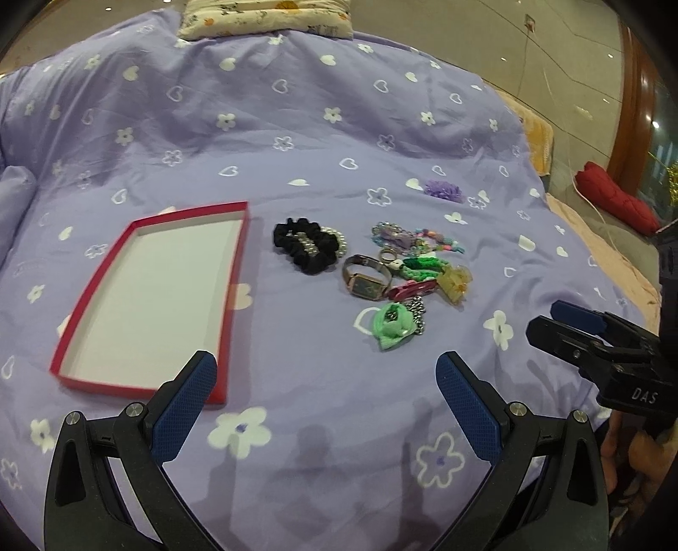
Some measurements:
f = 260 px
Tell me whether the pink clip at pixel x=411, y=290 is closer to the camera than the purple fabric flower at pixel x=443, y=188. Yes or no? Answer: yes
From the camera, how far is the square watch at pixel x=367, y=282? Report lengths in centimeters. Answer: 26.7 cm.
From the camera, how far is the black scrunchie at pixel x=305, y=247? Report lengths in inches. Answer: 12.0 in from the camera.
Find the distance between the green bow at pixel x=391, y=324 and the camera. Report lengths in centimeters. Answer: The green bow at pixel x=391, y=324 sits about 22.3 cm away.
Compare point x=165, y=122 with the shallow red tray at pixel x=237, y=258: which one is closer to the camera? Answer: The shallow red tray at pixel x=237, y=258, by the look of it.
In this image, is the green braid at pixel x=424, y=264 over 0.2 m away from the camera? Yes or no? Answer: yes
